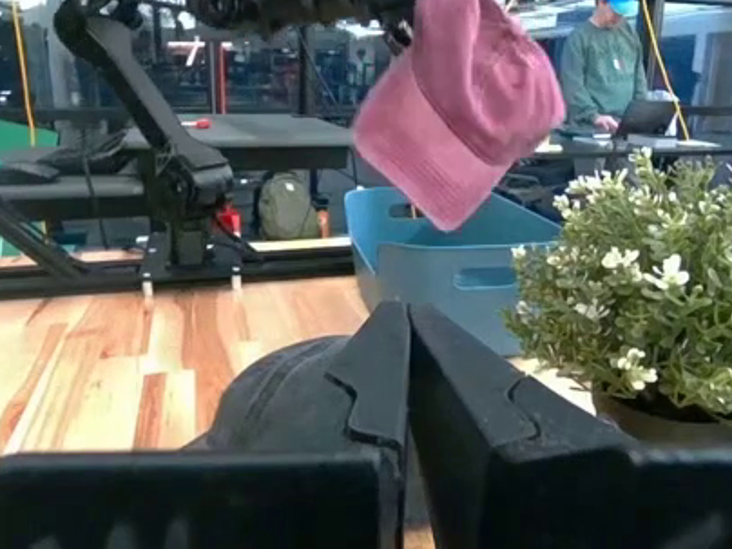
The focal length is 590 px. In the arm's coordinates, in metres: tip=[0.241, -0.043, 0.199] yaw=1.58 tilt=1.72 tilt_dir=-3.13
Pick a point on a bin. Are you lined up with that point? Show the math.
Bin: at (446, 261)
Going straight down, the gripper lands: below the picture
Gap right in the picture: about 0.066 m
Gap up in the picture: about 0.391 m
Picture right, in the arm's axes = (cos(yaw), sin(yaw)) = (cos(1.58), sin(1.58)) = (-0.009, 1.000)
Picture up, in the arm's axes = (-sin(yaw), cos(yaw)) = (-1.000, -0.009)
Move = gap right * picture right + gap up * picture up = 0.066 * (-0.009, 1.000) + 0.391 * (-1.000, -0.009) = (-0.392, 0.062) m
Goal = tip + move = (0.241, -0.043) + (-0.392, 0.062) = (-0.151, 0.019) m
Distance to move = sqrt((-0.392)^2 + 0.062^2) = 0.397 m
Lined up (within 0.02 m)? 0.397 >= 0.02, so no
